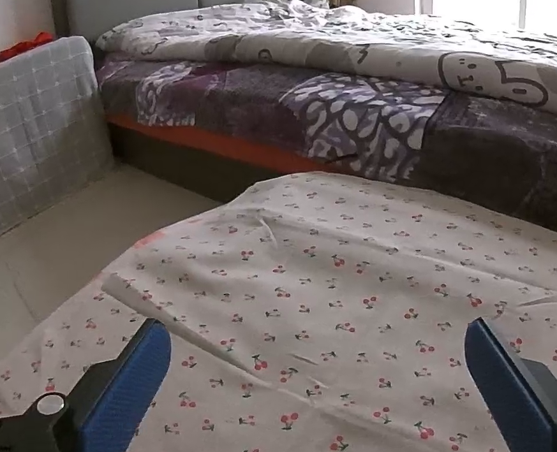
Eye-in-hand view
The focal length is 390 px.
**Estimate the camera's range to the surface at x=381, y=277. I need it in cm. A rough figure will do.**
Approximately 41 cm.

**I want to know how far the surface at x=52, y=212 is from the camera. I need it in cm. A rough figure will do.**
Approximately 119 cm.

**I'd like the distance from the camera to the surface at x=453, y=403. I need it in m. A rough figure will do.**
Approximately 0.28 m.

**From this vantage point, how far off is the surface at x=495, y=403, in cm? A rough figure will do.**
Approximately 8 cm.

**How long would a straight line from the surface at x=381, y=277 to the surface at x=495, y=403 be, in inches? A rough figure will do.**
Approximately 13 in.

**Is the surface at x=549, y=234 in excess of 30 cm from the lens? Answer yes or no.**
Yes.

